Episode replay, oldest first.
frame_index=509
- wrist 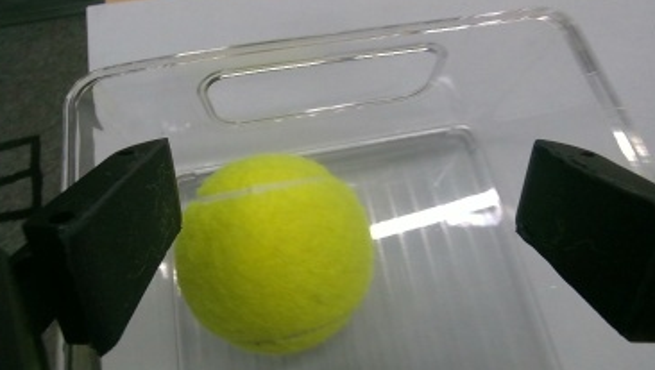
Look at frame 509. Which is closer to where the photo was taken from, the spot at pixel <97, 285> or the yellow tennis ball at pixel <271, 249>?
spot at pixel <97, 285>
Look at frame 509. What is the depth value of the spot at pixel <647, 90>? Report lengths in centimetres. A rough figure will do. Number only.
21
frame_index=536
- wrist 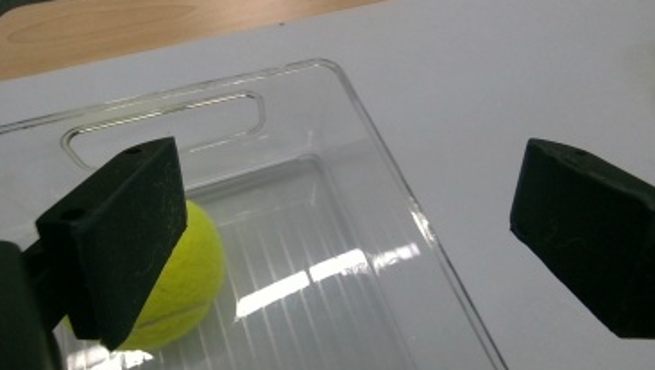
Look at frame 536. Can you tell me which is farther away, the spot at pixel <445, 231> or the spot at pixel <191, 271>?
spot at pixel <445, 231>
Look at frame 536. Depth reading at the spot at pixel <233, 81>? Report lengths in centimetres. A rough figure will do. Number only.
17
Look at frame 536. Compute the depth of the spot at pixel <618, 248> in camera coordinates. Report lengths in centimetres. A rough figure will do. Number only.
7
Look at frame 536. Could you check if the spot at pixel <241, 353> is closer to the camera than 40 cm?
Yes
